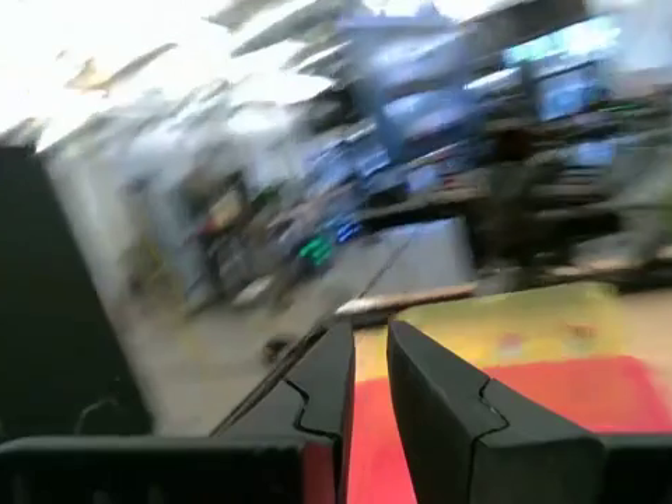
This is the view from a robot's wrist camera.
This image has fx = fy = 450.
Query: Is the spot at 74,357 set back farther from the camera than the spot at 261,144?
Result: Nope.
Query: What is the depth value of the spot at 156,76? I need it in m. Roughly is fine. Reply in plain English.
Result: The spot at 156,76 sits about 4.5 m away.
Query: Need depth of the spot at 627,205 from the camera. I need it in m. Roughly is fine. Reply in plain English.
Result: Close to 0.9 m.
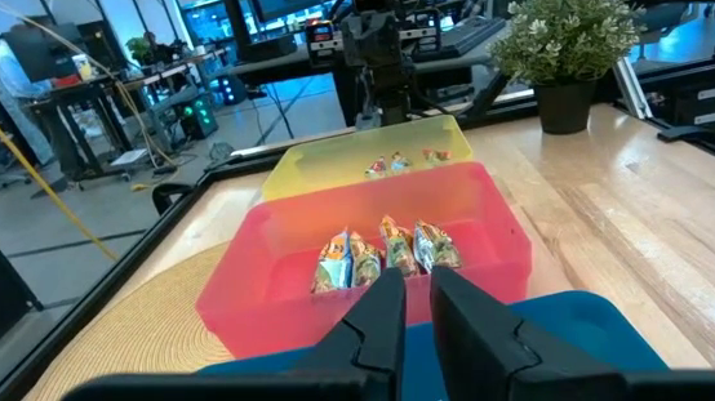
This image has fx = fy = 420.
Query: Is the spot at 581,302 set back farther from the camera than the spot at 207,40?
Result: Nope.
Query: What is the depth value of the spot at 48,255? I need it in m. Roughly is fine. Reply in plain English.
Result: The spot at 48,255 sits about 3.0 m away.
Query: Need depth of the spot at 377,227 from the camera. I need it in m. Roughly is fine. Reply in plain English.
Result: Close to 0.5 m.
